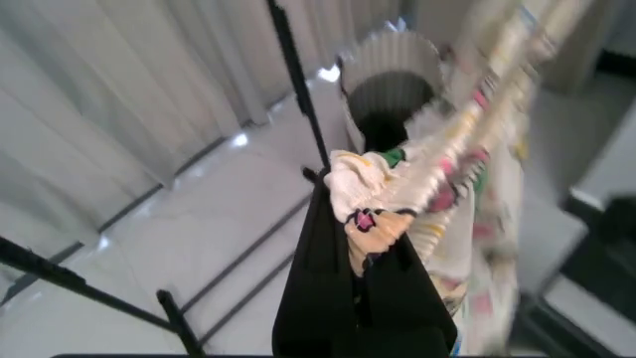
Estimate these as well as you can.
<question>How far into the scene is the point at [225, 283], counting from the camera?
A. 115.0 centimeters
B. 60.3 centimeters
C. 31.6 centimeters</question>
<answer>A</answer>
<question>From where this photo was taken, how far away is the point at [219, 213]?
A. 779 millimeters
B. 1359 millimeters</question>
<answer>B</answer>
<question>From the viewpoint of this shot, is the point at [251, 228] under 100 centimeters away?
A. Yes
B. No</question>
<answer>B</answer>
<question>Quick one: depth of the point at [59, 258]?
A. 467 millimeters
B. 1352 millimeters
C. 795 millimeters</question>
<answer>B</answer>
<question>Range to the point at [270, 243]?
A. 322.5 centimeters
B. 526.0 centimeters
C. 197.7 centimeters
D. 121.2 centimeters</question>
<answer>D</answer>
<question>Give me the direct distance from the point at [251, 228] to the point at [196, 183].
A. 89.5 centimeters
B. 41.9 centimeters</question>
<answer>B</answer>
